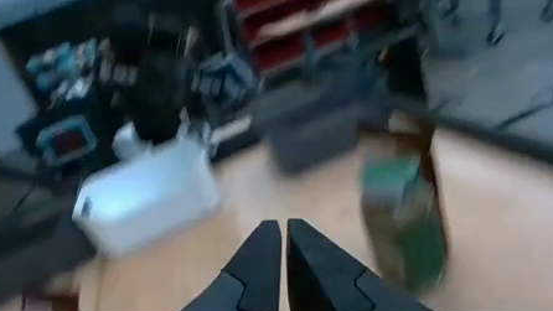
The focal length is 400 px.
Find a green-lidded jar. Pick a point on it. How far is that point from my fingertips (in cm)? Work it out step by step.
Where the fingertips would meet: pixel (281, 235), depth ≈ 10.9 cm
Green-lidded jar: pixel (402, 214), depth ≈ 26.9 cm
Forward = object depth − fingertip depth = 26.9 − 10.9 = 16.0 cm
Right of the fingertips ≈ 9.7 cm
Down from the fingertips ≈ 1.4 cm
Total distance = √(forward² + right² + down²) = √(16.0² + 9.7² + 1.4²) = 18.8 cm
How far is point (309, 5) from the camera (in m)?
3.562
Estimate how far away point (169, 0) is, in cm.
374.4
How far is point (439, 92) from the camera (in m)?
2.899
